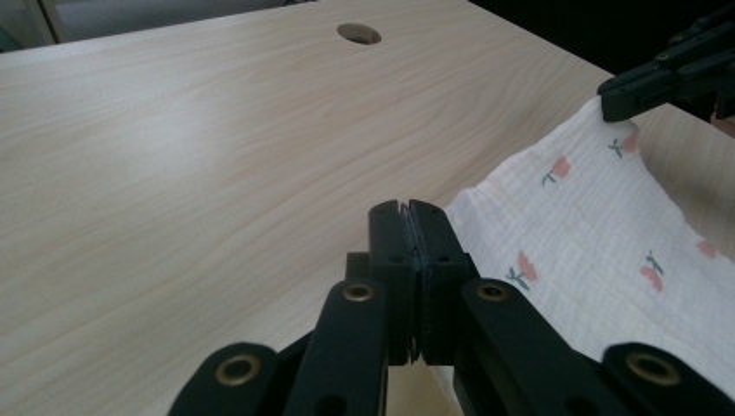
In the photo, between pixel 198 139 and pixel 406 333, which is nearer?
pixel 406 333

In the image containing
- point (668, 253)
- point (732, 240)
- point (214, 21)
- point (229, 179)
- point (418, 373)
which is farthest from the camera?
point (214, 21)

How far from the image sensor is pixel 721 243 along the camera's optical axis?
0.960 feet

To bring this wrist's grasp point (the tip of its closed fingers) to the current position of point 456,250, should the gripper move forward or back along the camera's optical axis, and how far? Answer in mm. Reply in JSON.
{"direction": "back", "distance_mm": 30}

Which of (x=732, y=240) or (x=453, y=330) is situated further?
(x=732, y=240)

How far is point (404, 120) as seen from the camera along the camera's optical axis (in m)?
0.316

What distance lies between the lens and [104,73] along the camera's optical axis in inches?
10.97

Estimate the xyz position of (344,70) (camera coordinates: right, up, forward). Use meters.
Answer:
(-0.022, 0.129, 0.350)

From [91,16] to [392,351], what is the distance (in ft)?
5.774

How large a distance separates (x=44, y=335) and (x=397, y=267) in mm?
169

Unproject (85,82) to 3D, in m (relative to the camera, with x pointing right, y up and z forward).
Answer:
(-0.203, 0.091, 0.268)

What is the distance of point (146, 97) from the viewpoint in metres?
0.270

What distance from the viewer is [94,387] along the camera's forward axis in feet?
0.492

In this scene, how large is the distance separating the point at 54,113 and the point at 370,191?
21.1cm

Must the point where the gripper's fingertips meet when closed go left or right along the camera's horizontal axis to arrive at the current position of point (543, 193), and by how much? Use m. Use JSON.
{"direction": "right", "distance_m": 0.106}

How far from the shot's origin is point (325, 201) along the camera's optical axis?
0.784ft

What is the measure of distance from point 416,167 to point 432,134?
0.047 m

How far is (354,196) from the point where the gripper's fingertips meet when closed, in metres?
0.136

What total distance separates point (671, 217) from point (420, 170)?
0.626ft

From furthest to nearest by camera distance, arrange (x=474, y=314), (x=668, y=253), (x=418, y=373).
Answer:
(x=668, y=253)
(x=418, y=373)
(x=474, y=314)

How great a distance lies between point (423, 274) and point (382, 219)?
24mm

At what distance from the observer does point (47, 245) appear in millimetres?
184

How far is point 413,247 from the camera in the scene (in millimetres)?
88

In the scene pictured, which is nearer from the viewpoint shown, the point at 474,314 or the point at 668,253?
the point at 474,314

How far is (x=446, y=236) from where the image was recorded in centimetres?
9.0

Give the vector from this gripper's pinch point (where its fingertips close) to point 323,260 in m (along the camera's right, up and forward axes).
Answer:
(-0.034, -0.022, 0.097)

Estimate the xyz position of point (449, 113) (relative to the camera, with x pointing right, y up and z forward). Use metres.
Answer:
(0.074, 0.085, 0.338)
